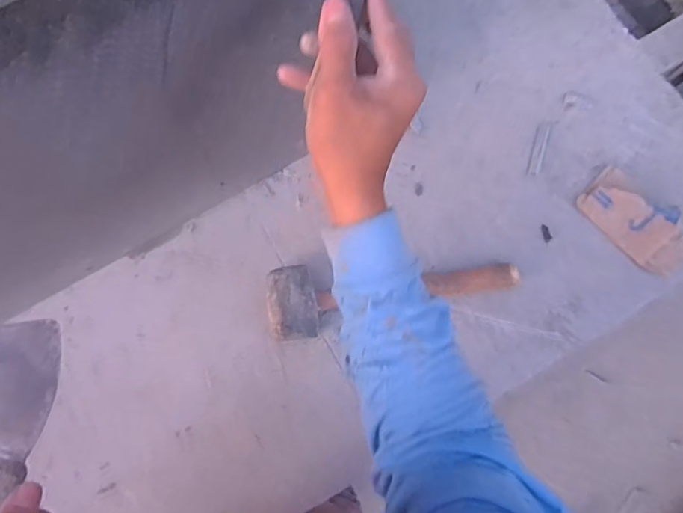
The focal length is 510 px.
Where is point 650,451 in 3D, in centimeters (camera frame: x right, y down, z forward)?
(86.5, 54.5, 141.6)

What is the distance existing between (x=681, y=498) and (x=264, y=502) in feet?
4.247

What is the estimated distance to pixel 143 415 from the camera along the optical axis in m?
0.675

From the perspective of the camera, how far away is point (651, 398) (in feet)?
4.719

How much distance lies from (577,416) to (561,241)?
0.931 metres

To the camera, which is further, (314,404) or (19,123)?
(314,404)

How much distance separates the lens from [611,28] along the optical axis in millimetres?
771

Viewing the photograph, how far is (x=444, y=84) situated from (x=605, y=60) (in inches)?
9.82

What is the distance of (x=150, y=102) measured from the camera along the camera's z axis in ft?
1.414

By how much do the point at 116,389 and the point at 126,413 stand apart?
3.5 centimetres

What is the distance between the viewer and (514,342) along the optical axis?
2.293ft

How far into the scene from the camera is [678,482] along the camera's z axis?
1.391 m

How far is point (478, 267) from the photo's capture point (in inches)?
27.80

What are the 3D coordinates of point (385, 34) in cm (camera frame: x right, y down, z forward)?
(2.8, -14.4, 32.8)

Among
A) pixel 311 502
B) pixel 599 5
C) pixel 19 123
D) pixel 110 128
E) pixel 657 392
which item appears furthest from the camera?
pixel 657 392

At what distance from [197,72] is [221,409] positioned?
0.439 metres

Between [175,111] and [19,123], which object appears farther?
[175,111]

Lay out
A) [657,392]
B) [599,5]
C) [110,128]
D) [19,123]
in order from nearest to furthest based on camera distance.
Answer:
[19,123] < [110,128] < [599,5] < [657,392]

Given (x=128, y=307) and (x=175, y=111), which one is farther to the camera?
(x=128, y=307)

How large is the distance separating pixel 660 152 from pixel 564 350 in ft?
1.080

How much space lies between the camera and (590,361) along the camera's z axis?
1473 mm

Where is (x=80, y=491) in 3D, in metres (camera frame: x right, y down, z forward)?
(-0.342, 0.307, 0.662)

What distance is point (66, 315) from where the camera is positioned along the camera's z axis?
0.689 meters
